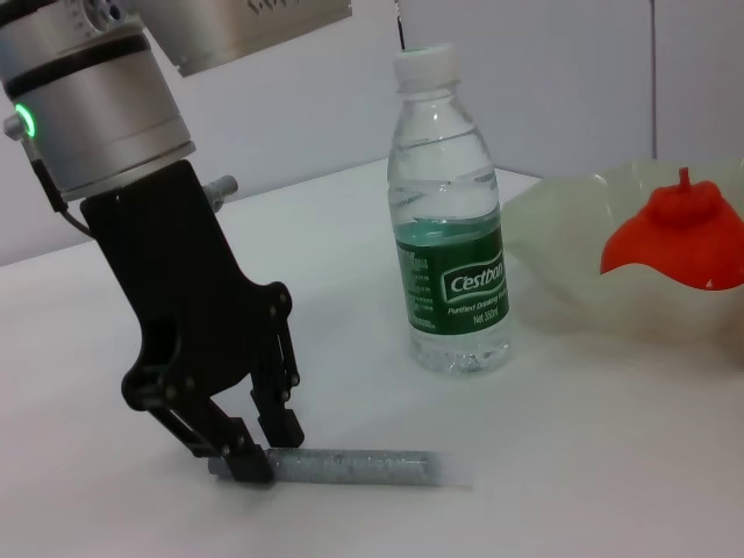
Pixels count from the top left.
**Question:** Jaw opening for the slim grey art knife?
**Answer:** About 0.016 m.

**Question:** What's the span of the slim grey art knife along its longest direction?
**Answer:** About 0.099 m.

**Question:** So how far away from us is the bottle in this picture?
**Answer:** About 0.371 m.

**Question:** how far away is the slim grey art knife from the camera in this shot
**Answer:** About 0.348 m.

